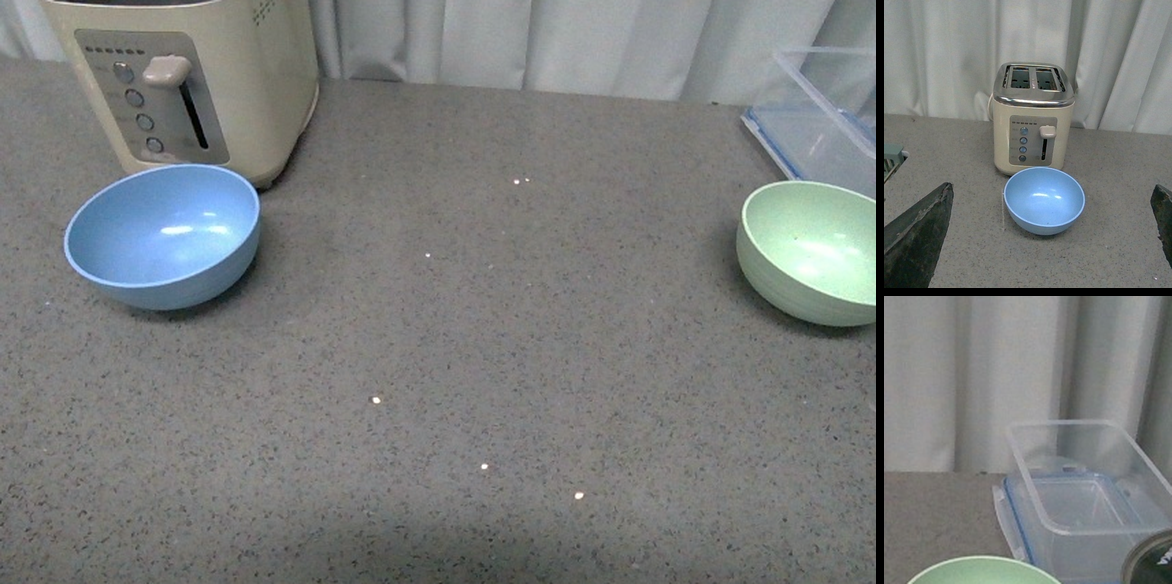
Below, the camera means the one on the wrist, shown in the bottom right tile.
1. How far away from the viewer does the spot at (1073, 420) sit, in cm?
69.9 cm or so.
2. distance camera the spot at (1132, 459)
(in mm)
It's roughly 642 mm from the lens.
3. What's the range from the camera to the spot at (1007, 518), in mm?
It's roughly 596 mm from the lens.
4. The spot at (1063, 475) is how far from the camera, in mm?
Roughly 707 mm.
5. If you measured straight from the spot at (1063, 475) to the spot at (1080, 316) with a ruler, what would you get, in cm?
roughly 18.4 cm
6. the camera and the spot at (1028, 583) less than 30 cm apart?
No
